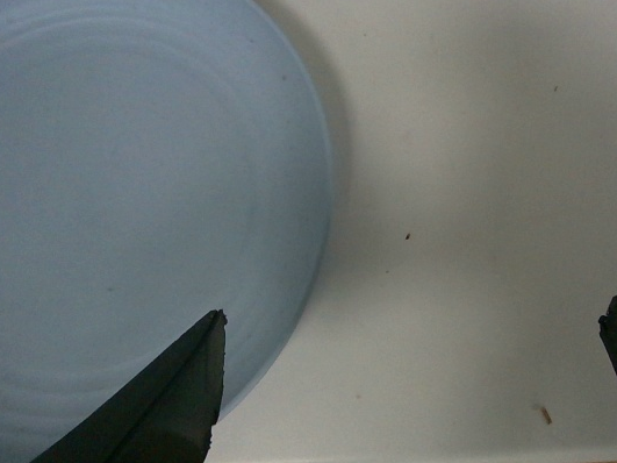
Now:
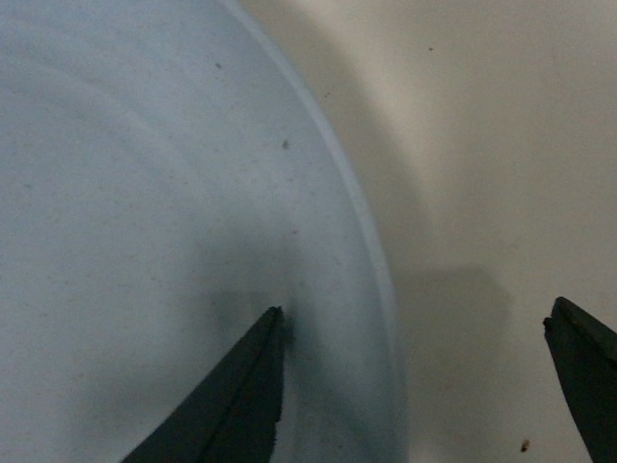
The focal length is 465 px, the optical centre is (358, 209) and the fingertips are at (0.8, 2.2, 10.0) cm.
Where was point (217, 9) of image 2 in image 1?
[252, 13]
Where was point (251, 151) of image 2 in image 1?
[266, 83]
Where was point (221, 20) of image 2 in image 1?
[254, 18]
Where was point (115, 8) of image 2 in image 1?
[199, 13]
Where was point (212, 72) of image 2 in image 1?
[248, 44]
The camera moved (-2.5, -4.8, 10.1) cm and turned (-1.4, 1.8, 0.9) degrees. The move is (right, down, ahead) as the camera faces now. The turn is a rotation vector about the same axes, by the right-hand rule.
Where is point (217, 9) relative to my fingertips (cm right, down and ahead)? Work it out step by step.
Match in image 1: (252, 13)
Lens distortion: small, but the shift is too small to rely on once the turn is undone
Depth by eye ≈ 9.7 cm
Right of the camera = (x - centre x) * depth / focal length = (217 - 358) * 9.7 / 465 = -2.9 cm
Down from the camera = (y - centre y) * depth / focal length = (9 - 209) * 9.7 / 465 = -4.2 cm
From the fingertips = (right, down, depth) - fingertips = (-2.9, -4.2, 9.7) - (0.8, 2.2, 10.0) = (-3.7, -6.4, -0.3) cm
Would closing now pinch that exact spot? no
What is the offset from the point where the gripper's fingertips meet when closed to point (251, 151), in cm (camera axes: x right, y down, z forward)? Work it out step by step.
Match in image 1: (266, 83)
Lens distortion: small
Corrected for the turn = (266, 83) rotated by (1.4, -1.8, -0.9) degrees = (248, 71)
Shift in y = 71 - 151 = -80 px
Pixels from centre = 71 - 209 = -138 px
Depth = (focal length * move down - pixels from centre * move ahead) / shift = (465 * (-4.8) - (-138) * 10.1) / (-80) = (-2232 - (-1393.8)) / (-80) = -838.2 / (-80) = 10.5 cm
Right of the camera = (x - centre x) * depth / focal length = (251 - 358) * 10.5 / 465 = -2.4 cm
Down from the camera = (y - centre y) * depth / focal length = (151 - 209) * 10.5 / 465 = -1.3 cm
From the fingertips = (right, down, depth) - fingertips = (-2.4, -1.3, 10.5) - (0.8, 2.2, 10.0) = (-3.2, -3.5, 0.5) cm
Would closing now pinch that exact spot? no
